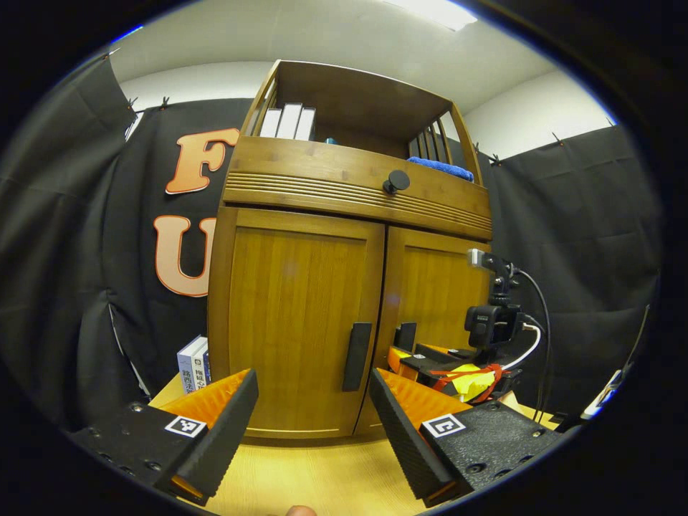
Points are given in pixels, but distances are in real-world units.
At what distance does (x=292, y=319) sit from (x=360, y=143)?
30.17 inches

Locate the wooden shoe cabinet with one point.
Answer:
[289,301]

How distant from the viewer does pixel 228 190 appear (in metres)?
0.312

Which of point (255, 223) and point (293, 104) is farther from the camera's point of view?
point (293, 104)

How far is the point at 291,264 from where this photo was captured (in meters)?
0.338

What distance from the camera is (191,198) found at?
2.107ft

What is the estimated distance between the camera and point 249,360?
31.0 cm

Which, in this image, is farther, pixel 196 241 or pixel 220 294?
pixel 196 241

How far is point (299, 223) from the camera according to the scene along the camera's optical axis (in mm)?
341

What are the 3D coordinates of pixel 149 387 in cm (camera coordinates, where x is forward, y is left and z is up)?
(57.3, 84.1, -66.4)

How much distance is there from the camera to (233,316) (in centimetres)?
30.7

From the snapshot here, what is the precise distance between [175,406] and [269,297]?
10.35 inches

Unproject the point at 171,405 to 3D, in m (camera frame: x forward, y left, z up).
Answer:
(0.065, 0.082, -0.084)

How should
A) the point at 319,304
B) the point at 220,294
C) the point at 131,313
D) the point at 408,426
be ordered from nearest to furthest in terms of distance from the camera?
the point at 408,426 < the point at 220,294 < the point at 319,304 < the point at 131,313

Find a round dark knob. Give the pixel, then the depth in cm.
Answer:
(396, 181), 35.5 cm

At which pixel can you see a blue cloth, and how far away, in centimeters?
(443, 168), 46.3 centimeters

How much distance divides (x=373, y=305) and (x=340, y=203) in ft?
0.650

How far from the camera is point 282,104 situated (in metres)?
0.609

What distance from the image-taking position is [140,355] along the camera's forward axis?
0.588 metres

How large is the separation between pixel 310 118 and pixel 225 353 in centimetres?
58.7
